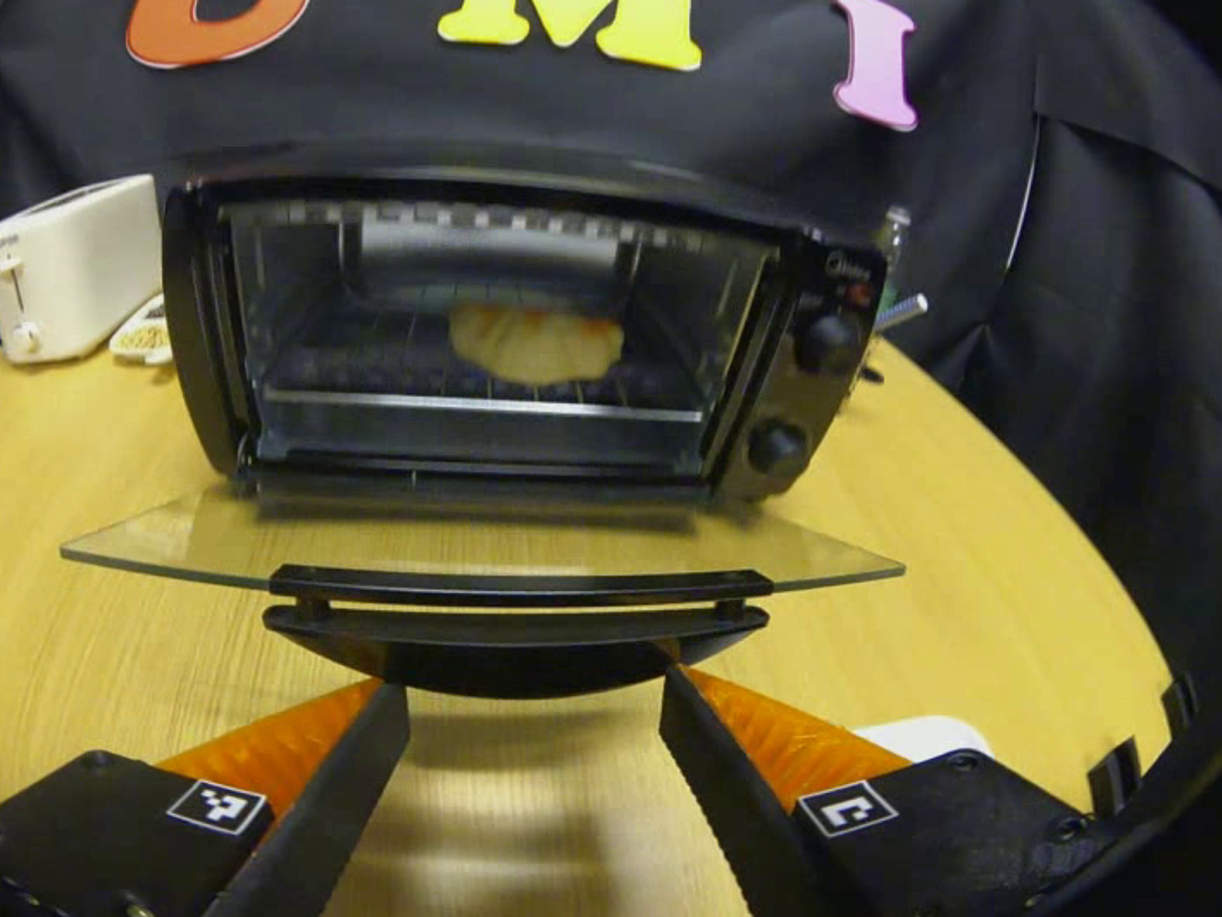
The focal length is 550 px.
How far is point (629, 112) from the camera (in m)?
0.540
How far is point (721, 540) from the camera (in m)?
0.287
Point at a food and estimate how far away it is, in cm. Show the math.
Pixel: (542, 347)
Edge pixels: (451, 338), (619, 356)
Apparent size = sqrt((619 - 451)**2 + (356 - 338)**2) = 169 px
Actual size ~ 8.7 cm
Distance = focal length * actual size / apparent size = 550 * 8.7 / 169 = 28.3 cm
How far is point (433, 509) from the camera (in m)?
0.284
